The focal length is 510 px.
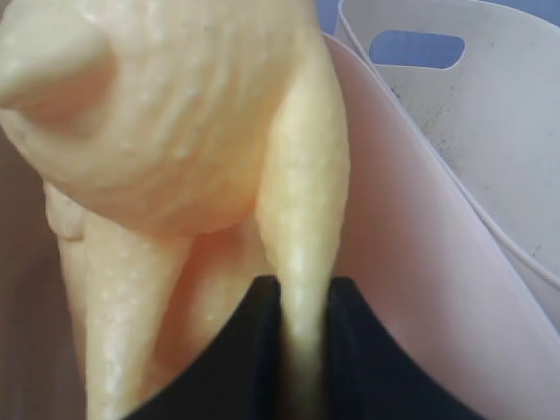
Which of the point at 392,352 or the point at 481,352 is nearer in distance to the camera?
the point at 392,352

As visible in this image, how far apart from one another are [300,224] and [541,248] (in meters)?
0.311

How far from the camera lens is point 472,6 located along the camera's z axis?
1.113 ft

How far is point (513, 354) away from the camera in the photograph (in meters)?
0.144

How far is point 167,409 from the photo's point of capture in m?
0.070

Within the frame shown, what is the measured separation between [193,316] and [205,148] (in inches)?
1.97

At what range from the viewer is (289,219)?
10.6 centimetres

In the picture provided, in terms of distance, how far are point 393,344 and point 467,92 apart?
340mm

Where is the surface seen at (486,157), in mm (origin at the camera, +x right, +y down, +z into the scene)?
(162, -41, 399)

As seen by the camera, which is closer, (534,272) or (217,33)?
(217,33)

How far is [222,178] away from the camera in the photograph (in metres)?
0.113

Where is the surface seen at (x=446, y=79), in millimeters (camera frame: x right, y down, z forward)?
(125, -97, 376)

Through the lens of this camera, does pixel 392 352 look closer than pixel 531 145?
Yes

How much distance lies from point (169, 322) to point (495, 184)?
0.328 metres

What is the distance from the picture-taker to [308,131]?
0.108m

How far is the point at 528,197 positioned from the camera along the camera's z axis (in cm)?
36.9

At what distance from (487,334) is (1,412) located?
0.200m

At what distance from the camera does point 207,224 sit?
0.398 ft

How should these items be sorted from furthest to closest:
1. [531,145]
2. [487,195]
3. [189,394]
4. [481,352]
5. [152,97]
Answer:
[487,195], [531,145], [481,352], [152,97], [189,394]

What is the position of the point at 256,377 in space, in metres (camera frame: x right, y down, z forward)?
(-0.003, 0.025, 0.079)

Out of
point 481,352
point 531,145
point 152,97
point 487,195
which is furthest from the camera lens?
point 487,195

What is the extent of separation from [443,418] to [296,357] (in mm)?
38

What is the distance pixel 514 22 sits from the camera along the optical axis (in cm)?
34.7
